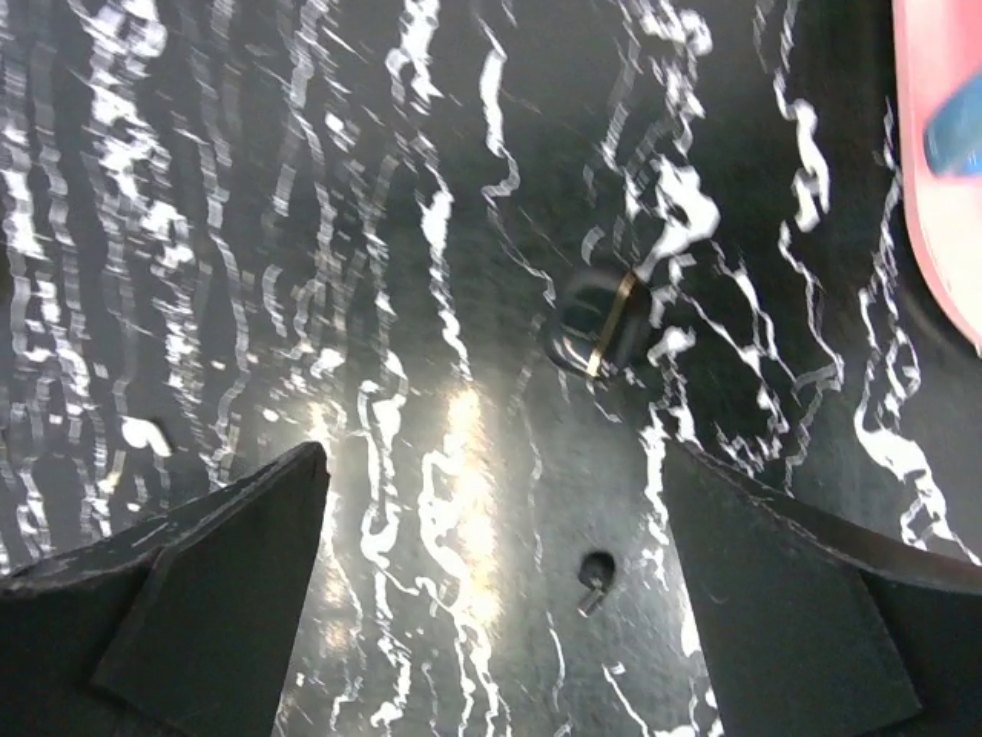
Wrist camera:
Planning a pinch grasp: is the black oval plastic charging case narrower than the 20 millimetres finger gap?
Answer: no
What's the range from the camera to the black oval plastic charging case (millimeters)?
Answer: around 272 millimetres
